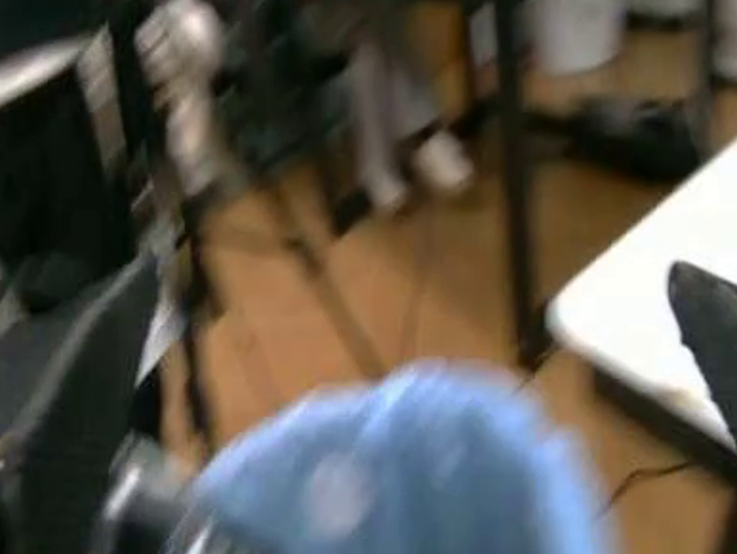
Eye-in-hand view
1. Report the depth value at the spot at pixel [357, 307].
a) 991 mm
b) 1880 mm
b)
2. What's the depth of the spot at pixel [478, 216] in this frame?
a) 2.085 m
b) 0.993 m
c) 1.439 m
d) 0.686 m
a)
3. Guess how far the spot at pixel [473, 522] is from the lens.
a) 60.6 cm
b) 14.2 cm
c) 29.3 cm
c)
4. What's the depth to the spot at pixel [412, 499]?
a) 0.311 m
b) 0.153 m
a)
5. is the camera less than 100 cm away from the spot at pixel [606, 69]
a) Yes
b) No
b)
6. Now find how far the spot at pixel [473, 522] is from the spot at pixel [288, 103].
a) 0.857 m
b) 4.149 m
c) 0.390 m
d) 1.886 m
d)
